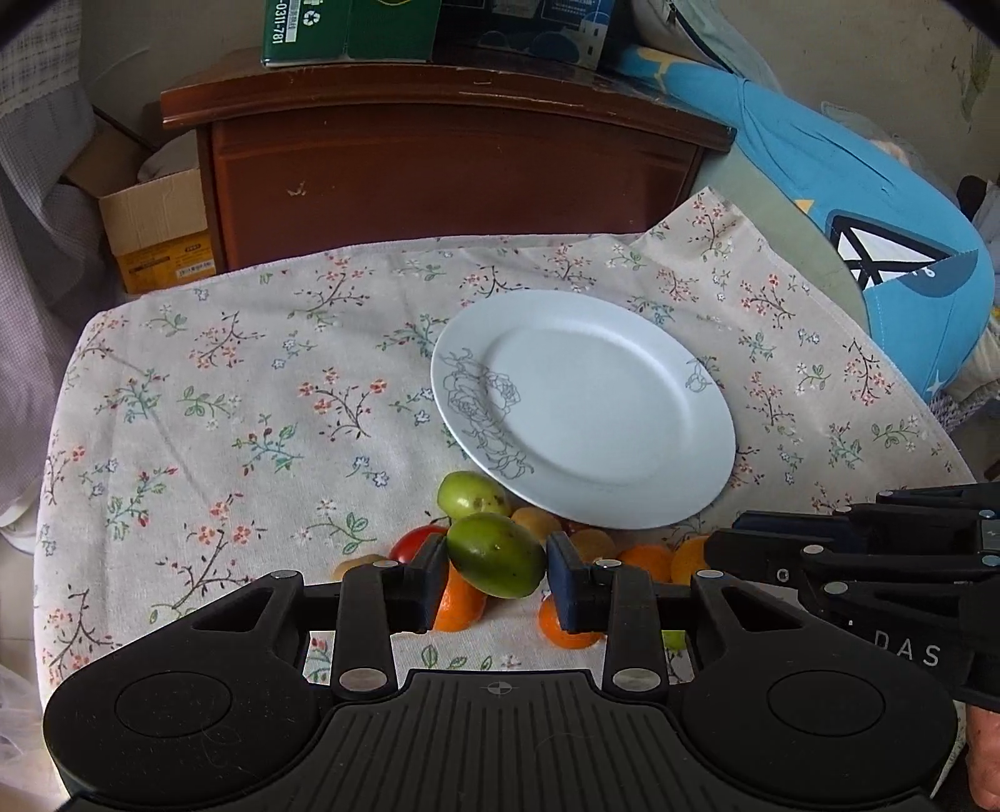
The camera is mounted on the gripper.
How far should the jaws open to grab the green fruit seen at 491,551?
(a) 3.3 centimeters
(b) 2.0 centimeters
a
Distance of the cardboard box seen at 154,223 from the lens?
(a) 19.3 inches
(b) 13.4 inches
b
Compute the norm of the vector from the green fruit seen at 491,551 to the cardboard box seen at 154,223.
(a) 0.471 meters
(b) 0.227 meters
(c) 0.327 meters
a
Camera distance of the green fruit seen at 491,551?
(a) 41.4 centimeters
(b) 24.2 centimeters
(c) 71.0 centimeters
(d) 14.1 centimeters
d
